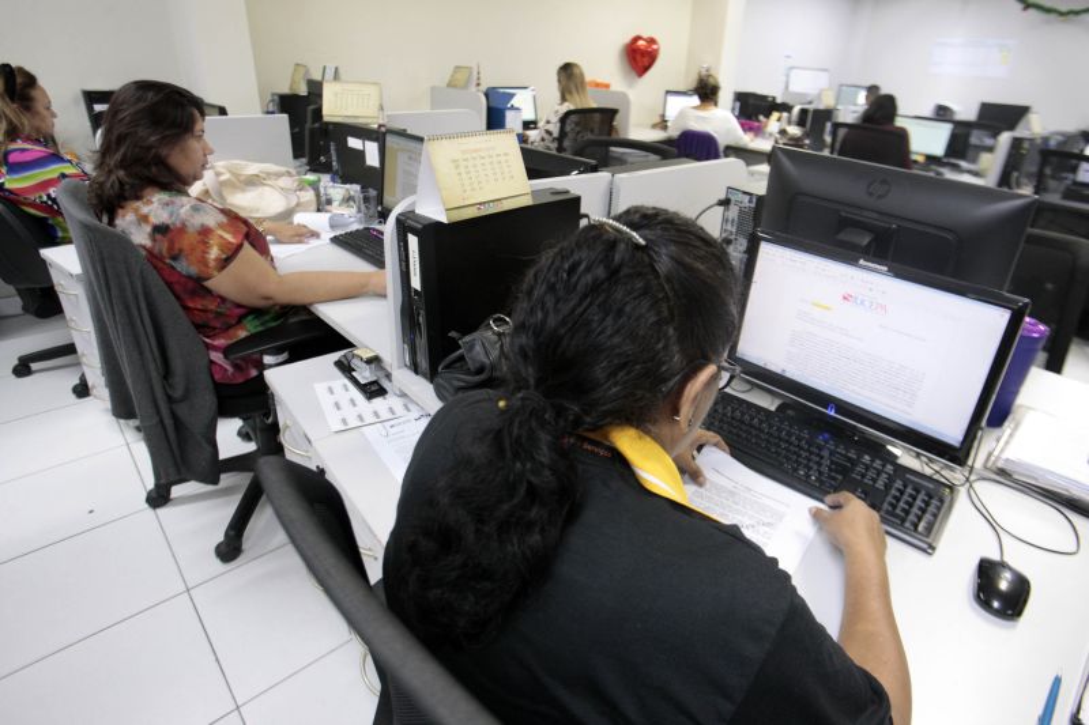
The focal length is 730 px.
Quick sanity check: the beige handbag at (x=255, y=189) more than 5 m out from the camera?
Nope
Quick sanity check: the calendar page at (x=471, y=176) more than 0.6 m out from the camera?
Yep
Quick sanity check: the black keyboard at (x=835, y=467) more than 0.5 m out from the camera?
Yep
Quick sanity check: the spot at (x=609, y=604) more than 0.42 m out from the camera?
Yep
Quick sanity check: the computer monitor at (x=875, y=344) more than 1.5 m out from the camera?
Nope
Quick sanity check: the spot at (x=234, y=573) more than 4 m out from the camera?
Nope
